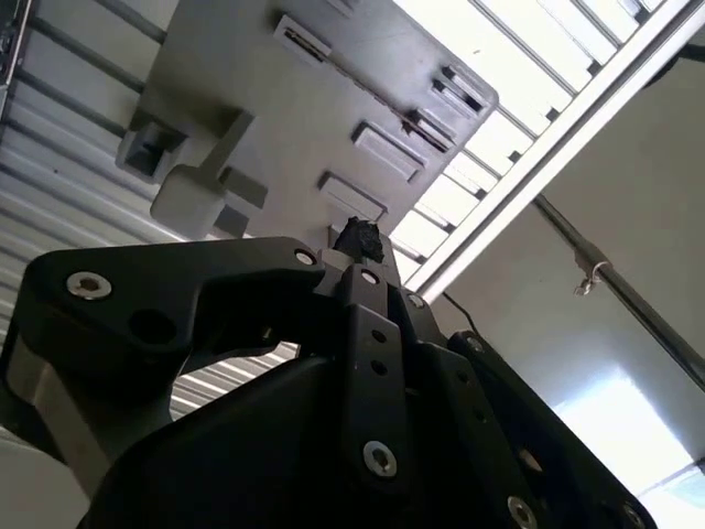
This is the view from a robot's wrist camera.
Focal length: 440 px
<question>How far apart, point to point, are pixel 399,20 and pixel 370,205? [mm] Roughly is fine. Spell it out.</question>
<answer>One hundred thirty-three millimetres.</answer>
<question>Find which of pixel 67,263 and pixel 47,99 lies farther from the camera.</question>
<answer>Pixel 47,99.</answer>
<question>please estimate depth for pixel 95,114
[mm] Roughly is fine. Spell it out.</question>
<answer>Three hundred twenty-one millimetres.</answer>
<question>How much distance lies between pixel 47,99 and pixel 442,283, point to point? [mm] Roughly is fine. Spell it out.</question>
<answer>Three hundred fifty-three millimetres.</answer>
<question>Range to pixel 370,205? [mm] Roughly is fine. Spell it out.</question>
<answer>Three hundred fifty-four millimetres.</answer>
